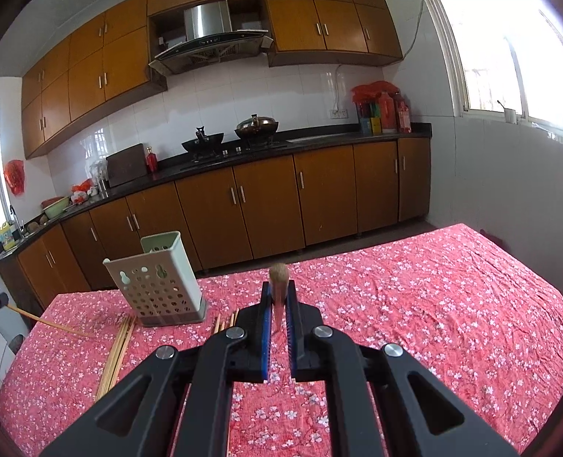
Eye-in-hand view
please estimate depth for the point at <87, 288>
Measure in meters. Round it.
around 1.4 m
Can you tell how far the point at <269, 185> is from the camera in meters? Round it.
around 1.4 m
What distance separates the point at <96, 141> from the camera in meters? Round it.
around 1.5 m
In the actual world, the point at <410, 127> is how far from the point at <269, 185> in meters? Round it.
around 1.2 m
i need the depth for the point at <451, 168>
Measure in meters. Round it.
around 1.3 m
